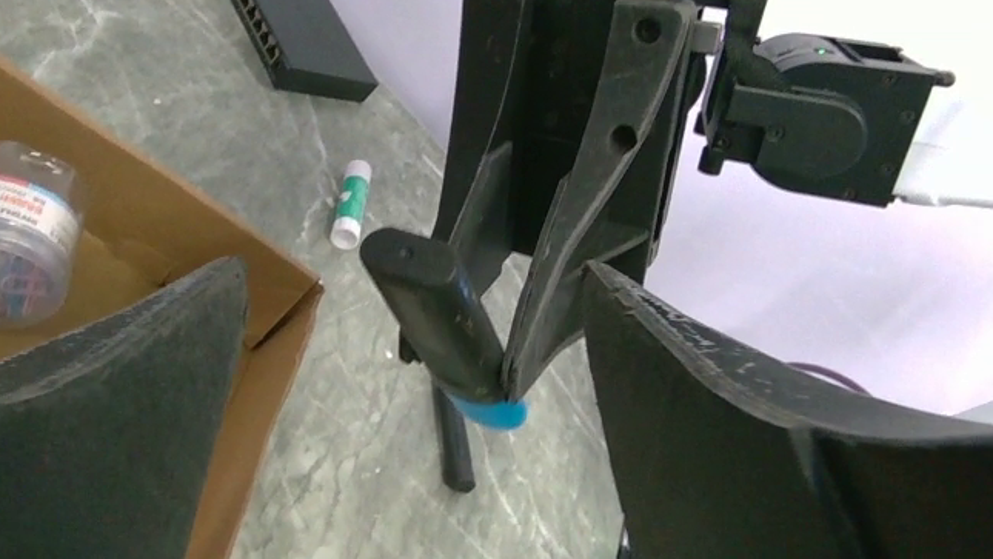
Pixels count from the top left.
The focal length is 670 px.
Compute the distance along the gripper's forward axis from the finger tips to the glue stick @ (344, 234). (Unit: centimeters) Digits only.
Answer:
18.4
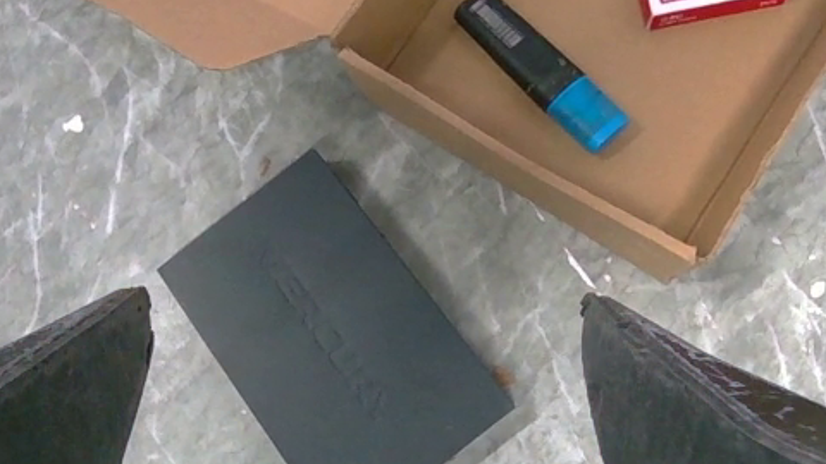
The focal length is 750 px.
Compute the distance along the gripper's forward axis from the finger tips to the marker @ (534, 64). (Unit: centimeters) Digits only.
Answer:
21.5
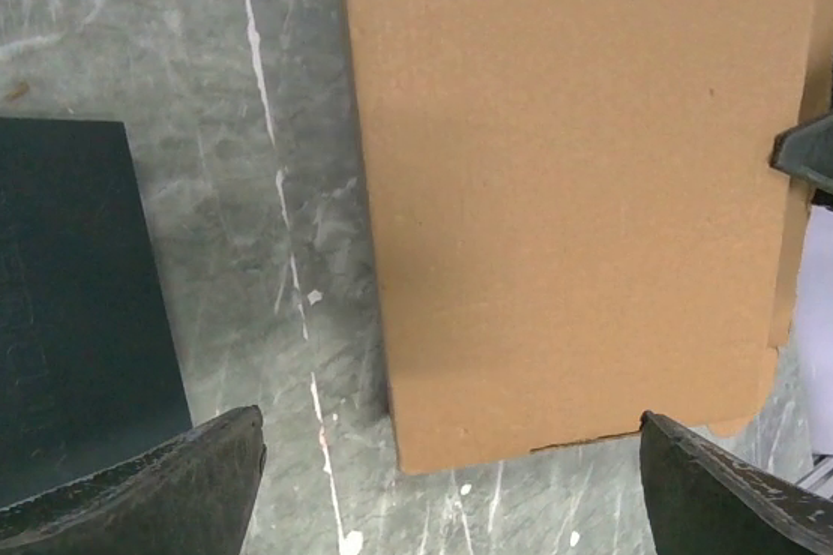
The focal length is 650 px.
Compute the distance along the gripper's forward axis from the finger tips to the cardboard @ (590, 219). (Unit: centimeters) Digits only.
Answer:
12.7
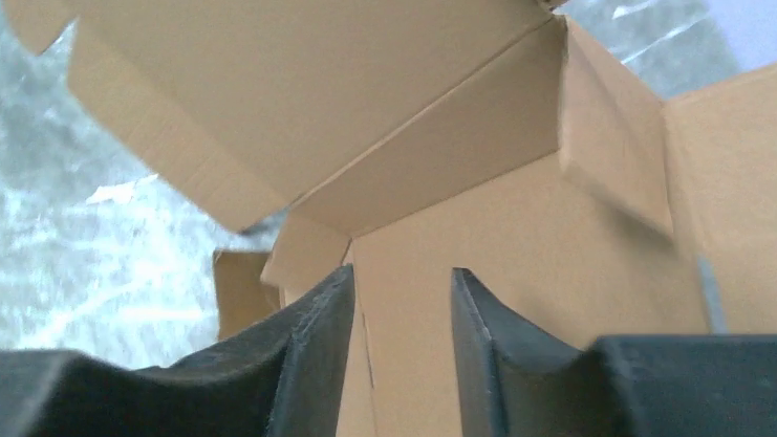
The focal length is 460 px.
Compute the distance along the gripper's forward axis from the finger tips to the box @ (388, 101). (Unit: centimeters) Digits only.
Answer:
9.4
